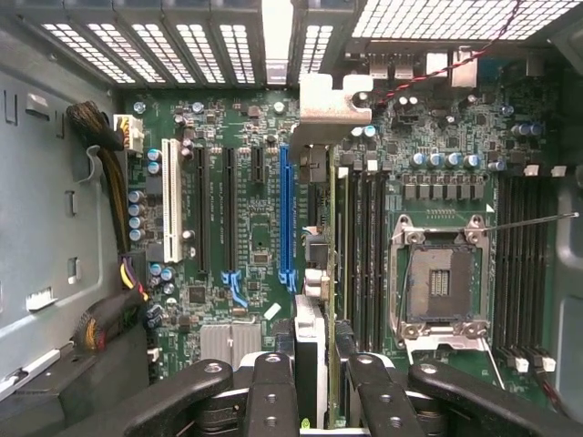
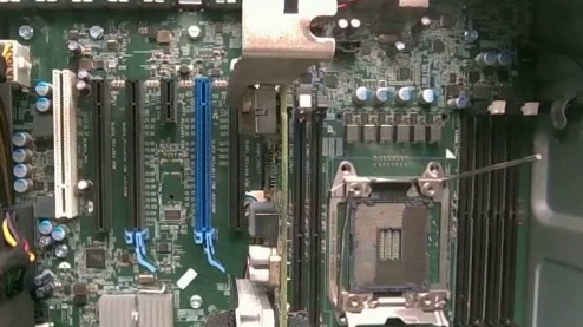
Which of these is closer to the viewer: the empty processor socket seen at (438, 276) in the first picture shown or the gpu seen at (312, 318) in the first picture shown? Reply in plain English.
Closer: the gpu
